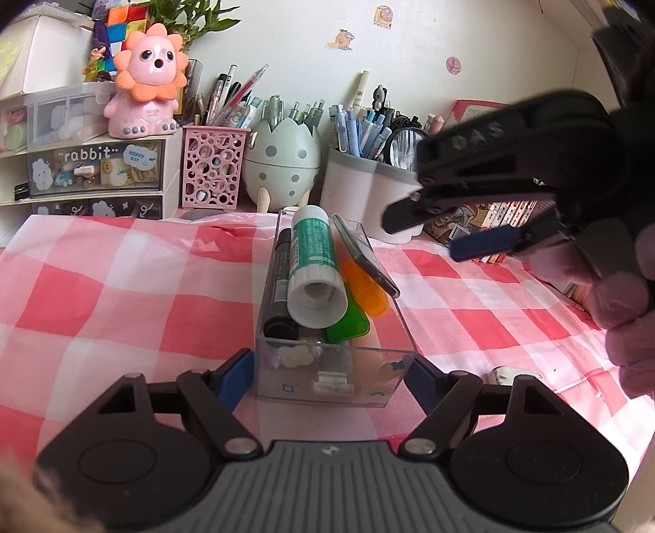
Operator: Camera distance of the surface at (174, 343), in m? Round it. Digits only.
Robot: 0.16
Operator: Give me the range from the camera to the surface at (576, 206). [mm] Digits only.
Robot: 94
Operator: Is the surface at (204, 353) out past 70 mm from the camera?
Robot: Yep
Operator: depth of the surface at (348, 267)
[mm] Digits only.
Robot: 162
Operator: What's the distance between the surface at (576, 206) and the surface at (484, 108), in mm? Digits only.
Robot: 356
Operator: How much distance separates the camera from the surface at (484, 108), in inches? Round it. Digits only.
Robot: 14
